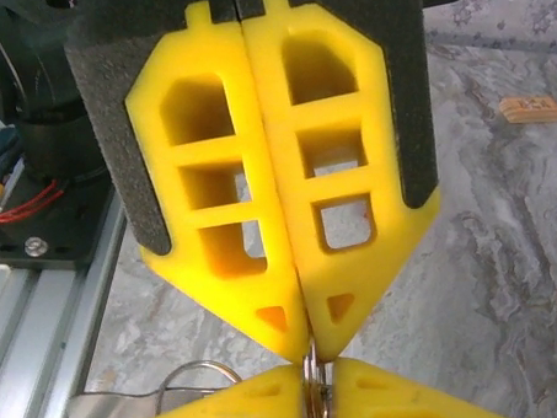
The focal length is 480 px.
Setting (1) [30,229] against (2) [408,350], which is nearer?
(2) [408,350]

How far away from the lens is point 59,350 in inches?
11.73

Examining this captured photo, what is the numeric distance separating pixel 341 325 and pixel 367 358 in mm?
236

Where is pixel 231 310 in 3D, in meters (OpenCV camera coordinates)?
(-0.008, 0.018, 0.084)

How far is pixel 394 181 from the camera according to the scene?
7.5 centimetres

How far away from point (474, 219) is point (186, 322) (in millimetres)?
246

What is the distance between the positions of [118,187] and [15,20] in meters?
0.25

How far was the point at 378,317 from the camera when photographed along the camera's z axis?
324 mm

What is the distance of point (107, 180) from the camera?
15.03 inches

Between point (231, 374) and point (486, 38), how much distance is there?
1.943 ft

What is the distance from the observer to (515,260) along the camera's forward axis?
0.37 meters

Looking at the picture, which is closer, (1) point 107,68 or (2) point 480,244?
(1) point 107,68

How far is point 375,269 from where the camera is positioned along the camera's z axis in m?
0.08

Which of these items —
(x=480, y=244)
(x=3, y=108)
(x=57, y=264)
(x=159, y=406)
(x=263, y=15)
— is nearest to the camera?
(x=263, y=15)

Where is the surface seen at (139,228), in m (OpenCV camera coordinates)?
(-0.022, 0.003, 0.080)

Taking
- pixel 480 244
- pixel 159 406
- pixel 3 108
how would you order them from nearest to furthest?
pixel 159 406, pixel 3 108, pixel 480 244

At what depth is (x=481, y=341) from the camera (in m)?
0.32

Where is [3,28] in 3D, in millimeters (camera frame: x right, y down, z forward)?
(-152, -100, 274)

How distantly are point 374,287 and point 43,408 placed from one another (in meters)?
0.26

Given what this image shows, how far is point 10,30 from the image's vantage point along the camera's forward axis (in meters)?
0.28

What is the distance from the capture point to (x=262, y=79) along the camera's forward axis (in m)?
0.07

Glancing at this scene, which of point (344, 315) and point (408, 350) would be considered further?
point (408, 350)

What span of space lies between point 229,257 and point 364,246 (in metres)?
0.02
